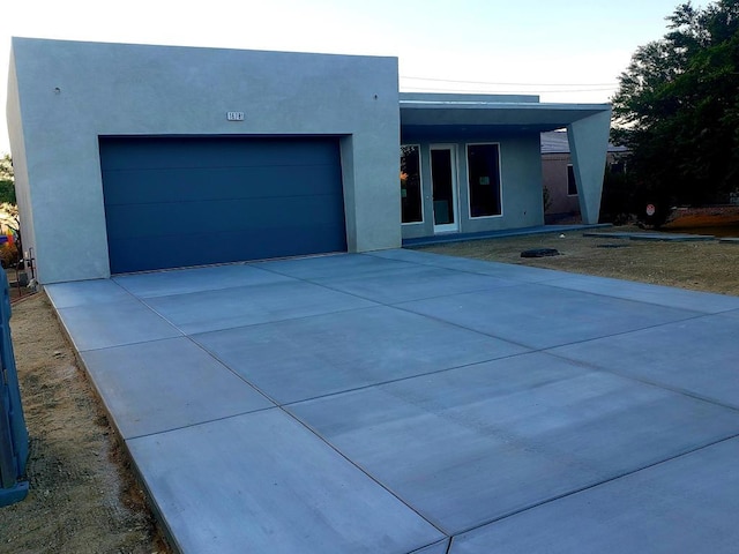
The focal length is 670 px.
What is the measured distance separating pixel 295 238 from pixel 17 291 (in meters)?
7.35

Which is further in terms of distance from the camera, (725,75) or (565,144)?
(565,144)

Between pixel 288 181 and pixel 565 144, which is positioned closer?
pixel 288 181

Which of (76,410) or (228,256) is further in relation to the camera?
(228,256)

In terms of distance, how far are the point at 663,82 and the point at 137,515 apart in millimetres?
22568

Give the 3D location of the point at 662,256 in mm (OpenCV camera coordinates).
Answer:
(5553, -383, 12750)

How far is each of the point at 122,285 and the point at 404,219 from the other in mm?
8618

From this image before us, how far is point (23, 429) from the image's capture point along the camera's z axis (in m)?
4.44

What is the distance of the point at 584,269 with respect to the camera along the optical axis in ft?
37.7

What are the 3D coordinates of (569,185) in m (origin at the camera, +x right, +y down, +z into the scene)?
(8.14, -3.73, 27.30)

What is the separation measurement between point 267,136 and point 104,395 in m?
9.57

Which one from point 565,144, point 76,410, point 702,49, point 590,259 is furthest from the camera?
point 565,144

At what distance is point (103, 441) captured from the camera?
192 inches

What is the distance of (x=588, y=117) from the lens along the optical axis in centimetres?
1908

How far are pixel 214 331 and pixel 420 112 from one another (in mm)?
9622

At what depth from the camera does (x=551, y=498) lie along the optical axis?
11.7 ft

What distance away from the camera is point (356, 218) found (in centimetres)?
1517

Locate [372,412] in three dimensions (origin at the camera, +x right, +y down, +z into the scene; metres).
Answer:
(0.02, 1.00, 4.95)

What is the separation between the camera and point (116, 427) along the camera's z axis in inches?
192

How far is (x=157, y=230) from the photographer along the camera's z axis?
530 inches

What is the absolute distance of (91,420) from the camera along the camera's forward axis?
533cm

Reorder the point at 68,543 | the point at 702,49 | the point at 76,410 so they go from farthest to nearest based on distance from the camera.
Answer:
the point at 702,49 → the point at 76,410 → the point at 68,543

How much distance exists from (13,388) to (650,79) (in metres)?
25.3
